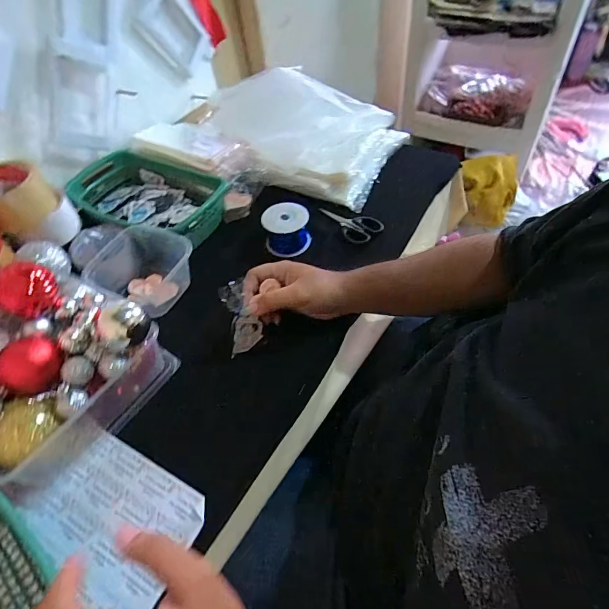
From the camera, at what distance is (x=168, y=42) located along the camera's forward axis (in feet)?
2.325

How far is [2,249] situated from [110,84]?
328 millimetres

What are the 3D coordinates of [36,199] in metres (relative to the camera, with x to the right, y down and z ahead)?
(-0.357, -0.139, 0.525)

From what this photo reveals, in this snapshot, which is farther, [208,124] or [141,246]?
[208,124]

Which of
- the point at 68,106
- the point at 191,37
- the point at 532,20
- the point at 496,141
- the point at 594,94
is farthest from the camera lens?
the point at 594,94

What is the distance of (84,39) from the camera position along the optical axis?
1.930 ft

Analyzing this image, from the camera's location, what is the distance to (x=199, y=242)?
61.2 centimetres

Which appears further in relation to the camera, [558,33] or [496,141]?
[496,141]

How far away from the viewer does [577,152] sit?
5.568 feet

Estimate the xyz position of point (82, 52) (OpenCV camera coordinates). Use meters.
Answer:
(-0.331, -0.375, 0.588)

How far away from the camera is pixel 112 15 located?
2.016 feet

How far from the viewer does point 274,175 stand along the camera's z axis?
2.192 feet

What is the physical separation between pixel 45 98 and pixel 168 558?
62.2 centimetres

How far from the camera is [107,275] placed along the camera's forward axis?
1.853 feet

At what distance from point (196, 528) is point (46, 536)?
143 mm

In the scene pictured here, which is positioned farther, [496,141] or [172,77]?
[496,141]

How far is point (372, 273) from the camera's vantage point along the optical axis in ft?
1.545

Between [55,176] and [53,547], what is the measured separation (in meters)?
0.539

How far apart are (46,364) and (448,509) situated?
1.241 feet

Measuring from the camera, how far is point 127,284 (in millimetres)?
572

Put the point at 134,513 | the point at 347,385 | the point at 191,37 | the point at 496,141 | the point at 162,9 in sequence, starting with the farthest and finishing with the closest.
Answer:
the point at 496,141 > the point at 191,37 > the point at 162,9 > the point at 347,385 > the point at 134,513

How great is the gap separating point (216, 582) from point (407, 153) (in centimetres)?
73.0

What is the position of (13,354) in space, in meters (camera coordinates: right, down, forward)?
(-0.283, 0.049, 0.385)
